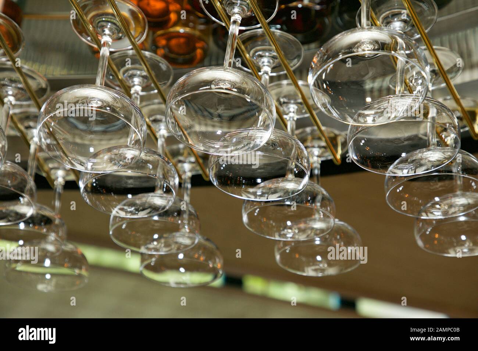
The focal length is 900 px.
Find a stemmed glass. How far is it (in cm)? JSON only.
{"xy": [280, 147], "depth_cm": 81.6}
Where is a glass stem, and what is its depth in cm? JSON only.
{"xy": [292, 133], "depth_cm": 99.2}
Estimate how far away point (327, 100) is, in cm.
74.5
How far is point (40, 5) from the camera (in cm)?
115.3
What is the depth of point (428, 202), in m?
0.89
